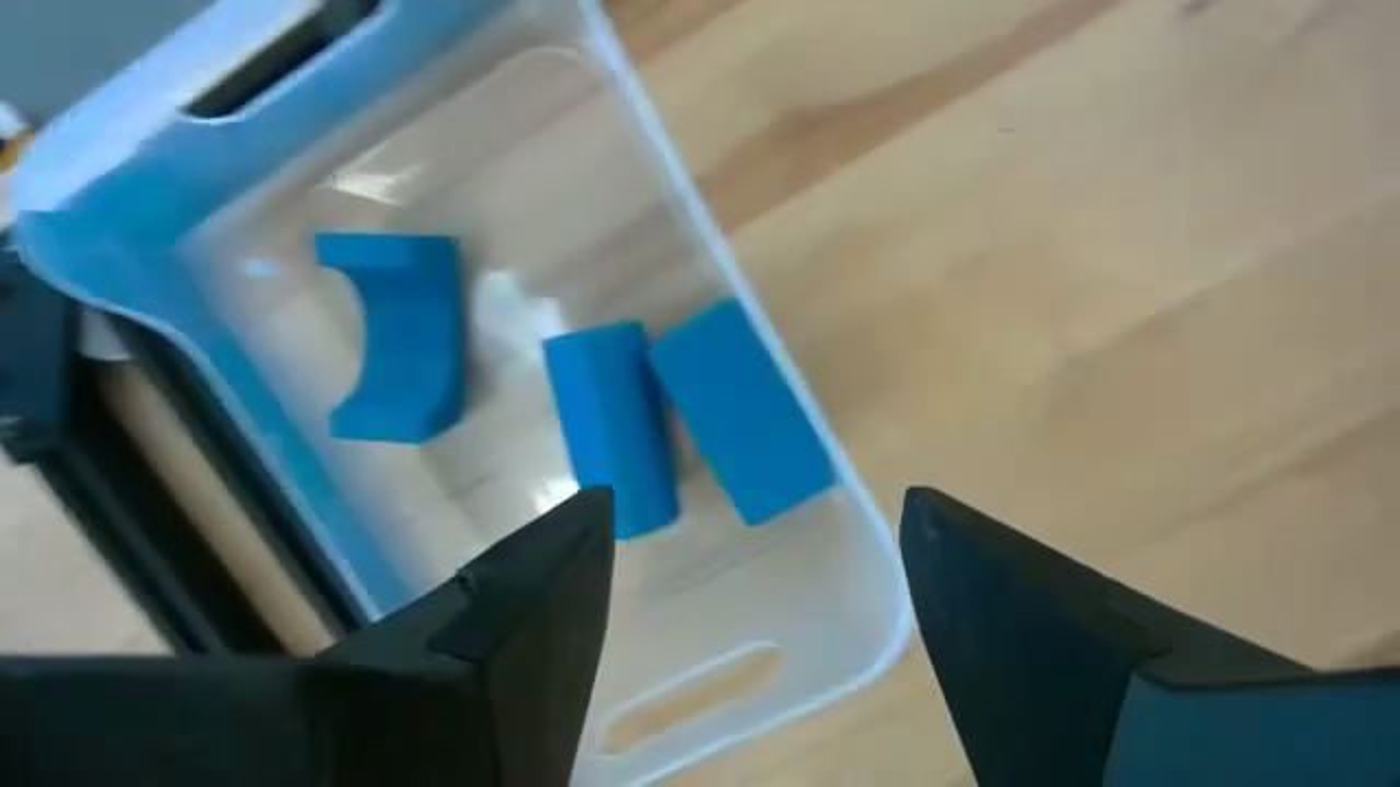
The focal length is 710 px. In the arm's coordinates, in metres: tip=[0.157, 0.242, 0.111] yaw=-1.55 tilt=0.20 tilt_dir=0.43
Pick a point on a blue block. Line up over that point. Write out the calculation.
Blue block: at (755, 438)
Where the gripper would land: (768, 413)
Error right in the picture ~ -0.003 m
Error up in the picture ~ -0.007 m
Picture right, in the arm's axes = (cos(yaw), sin(yaw)) = (cos(-1.55), sin(-1.55)) = (0.021, -1.000)
Picture up, in the arm's axes = (-sin(yaw), cos(yaw)) = (1.000, 0.021)
Move = error right * picture right + error up * picture up = -0.003 * (0.021, -1.000) + (-0.007) * (1.000, 0.021) = (-0.007, 0.003) m
Target = tip + move = (0.157, 0.242) + (-0.007, 0.003) = (0.150, 0.245) m
Length of the move = sqrt((-0.007)**2 + 0.003**2) = 0.008 m
Lined up already (within 0.02 m)? 0.008 < 0.02, so yes
